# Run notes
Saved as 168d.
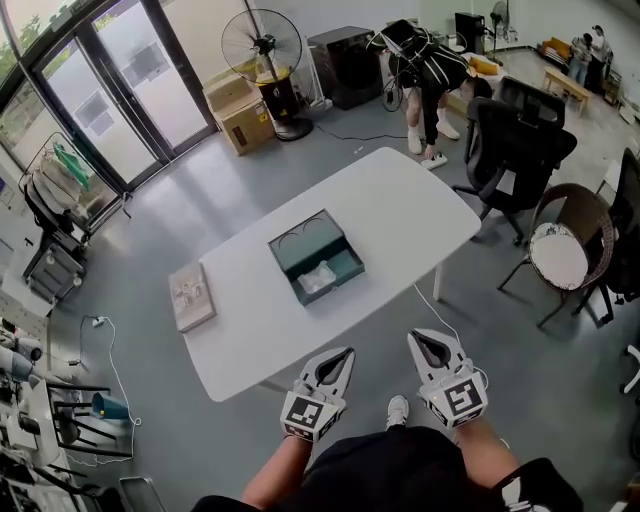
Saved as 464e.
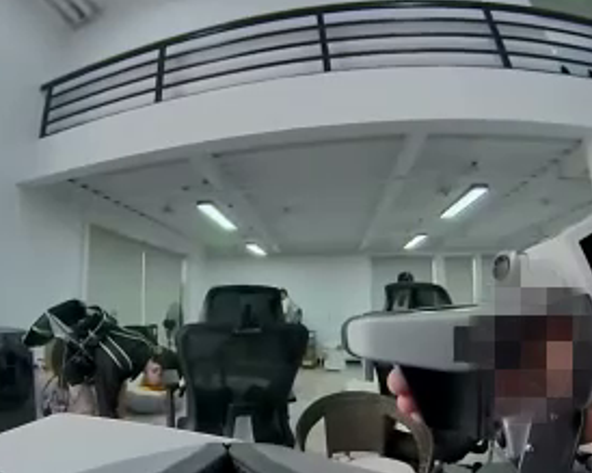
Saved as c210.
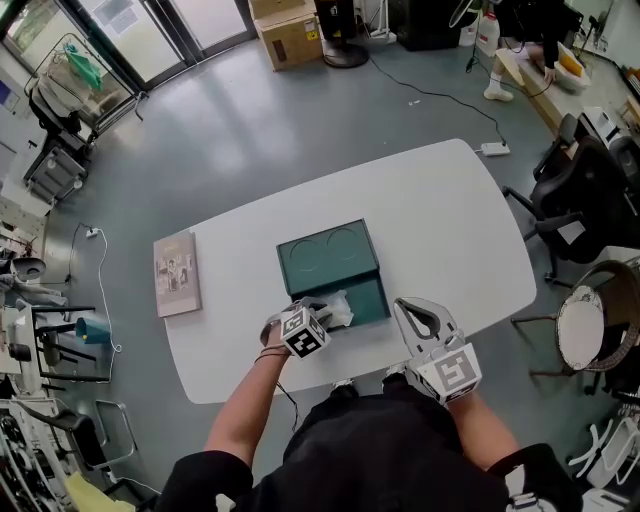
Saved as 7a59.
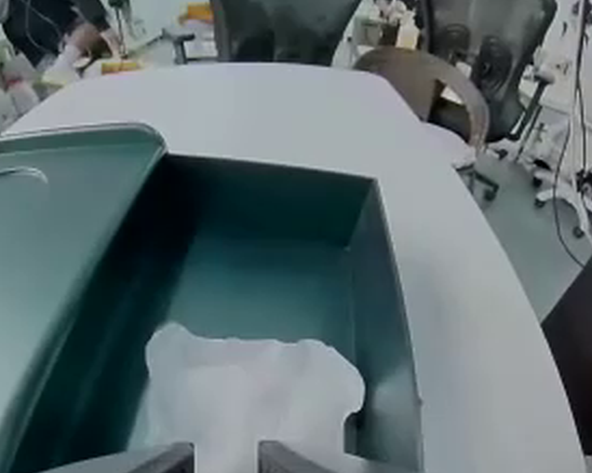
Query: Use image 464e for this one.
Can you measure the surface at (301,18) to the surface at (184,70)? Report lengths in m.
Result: Approx. 1.25 meters
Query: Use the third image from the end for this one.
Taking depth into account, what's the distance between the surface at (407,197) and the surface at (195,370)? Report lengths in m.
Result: Approx. 4.32 meters
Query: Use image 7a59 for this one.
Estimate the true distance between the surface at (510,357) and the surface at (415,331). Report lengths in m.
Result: Approx. 0.07 meters
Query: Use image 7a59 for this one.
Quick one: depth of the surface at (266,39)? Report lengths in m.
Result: Approx. 0.99 meters
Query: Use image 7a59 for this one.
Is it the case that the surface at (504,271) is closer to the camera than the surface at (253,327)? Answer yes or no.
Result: No
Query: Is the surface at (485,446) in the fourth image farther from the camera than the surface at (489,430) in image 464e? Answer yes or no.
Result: No
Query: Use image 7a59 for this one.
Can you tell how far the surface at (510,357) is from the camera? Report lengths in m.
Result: Approx. 0.19 meters
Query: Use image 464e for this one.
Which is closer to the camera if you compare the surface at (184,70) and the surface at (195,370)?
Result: The surface at (195,370)
